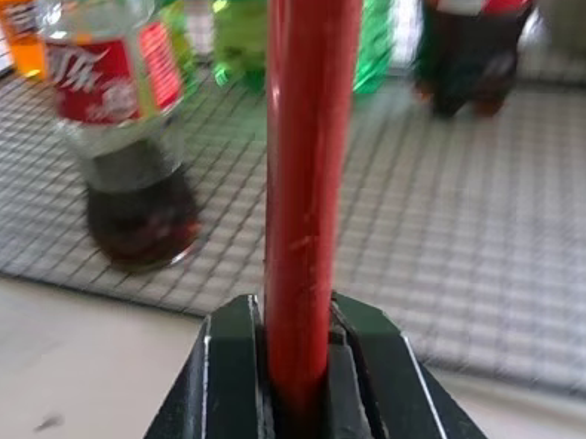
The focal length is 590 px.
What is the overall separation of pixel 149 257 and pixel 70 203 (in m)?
0.085

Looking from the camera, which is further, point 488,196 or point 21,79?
point 21,79

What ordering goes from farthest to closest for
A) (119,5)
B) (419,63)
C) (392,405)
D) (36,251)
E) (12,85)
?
1. (12,85)
2. (419,63)
3. (36,251)
4. (119,5)
5. (392,405)

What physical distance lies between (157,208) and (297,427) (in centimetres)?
19.0

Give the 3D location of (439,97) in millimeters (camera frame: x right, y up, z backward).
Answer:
(82, 69, -348)

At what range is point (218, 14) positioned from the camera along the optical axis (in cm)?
36.8

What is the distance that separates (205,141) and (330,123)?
30.0cm

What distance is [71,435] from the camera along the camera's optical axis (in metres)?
0.199

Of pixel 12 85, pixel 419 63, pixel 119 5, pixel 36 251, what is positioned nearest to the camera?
pixel 119 5

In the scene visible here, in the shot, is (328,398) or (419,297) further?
(419,297)

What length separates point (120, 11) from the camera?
0.213m

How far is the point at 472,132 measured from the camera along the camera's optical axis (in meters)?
0.353

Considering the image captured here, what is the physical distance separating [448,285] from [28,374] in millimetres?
177

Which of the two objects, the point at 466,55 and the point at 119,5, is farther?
the point at 466,55

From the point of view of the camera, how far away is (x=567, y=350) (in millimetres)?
225

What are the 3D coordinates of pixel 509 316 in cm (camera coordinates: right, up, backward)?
(8.5, -3.9, -23.9)

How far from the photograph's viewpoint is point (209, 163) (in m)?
0.332

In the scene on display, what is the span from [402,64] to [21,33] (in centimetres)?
26.7

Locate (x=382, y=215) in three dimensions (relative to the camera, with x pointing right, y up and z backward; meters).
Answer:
(0.043, 0.001, -0.293)

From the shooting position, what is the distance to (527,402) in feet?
0.680

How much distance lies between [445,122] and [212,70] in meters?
0.166

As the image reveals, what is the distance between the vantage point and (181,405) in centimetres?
6.7

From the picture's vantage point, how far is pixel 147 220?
0.810 feet
